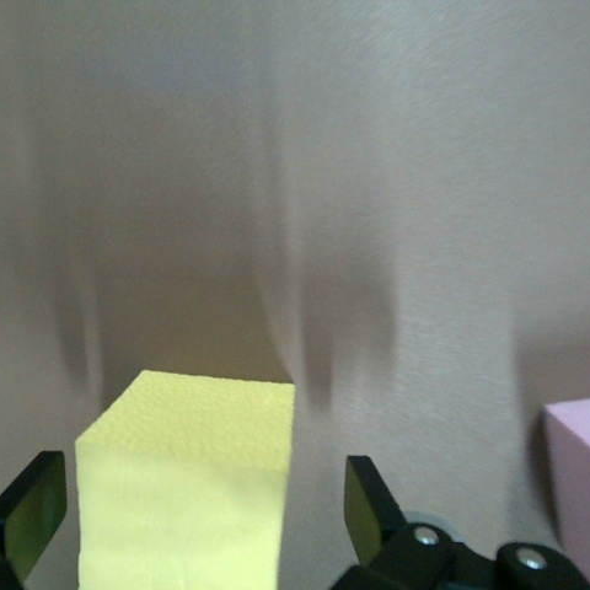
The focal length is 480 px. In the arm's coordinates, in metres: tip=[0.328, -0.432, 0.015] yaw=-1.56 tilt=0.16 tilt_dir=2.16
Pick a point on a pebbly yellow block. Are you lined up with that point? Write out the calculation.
Pebbly yellow block: at (184, 464)
Going straight down, the gripper lands at: (206, 480)
Gap right in the picture ≈ 0.002 m
Gap up in the picture ≈ 0.026 m
Picture right, in the arm's axes = (cos(yaw), sin(yaw)) = (cos(-1.56), sin(-1.56)) = (0.011, -1.000)
Picture up, in the arm's axes = (-sin(yaw), cos(yaw)) = (1.000, 0.011)
Move = gap right × picture right + gap up × picture up = 0.002 × (0.011, -1.000) + 0.026 × (1.000, 0.011) = (0.026, -0.002) m
New position = tip + move = (0.328, -0.432) + (0.026, -0.002) = (0.354, -0.434) m
Length of the move = √(0.026² + (-0.002)²) = 0.026 m
Lined up (within 0.02 m)? 0.026 ≥ 0.02, so no
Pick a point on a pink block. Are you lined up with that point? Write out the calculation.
Pink block: at (585, 429)
Going straight down, the gripper lands at: (206, 480)
Gap right in the picture ≈ 0.120 m
Gap up in the picture ≈ 0.022 m
Picture right, in the arm's axes = (cos(yaw), sin(yaw)) = (cos(-1.56), sin(-1.56)) = (0.011, -1.000)
Picture up, in the arm's axes = (-sin(yaw), cos(yaw)) = (1.000, 0.011)
Move = gap right × picture right + gap up × picture up = 0.120 × (0.011, -1.000) + 0.022 × (1.000, 0.011) = (0.023, -0.120) m
New position = tip + move = (0.328, -0.432) + (0.023, -0.120) = (0.351, -0.552) m
Length of the move = √(0.023² + (-0.120)²) = 0.122 m
Lined up (within 0.02 m)? 0.122 ≥ 0.02, so no
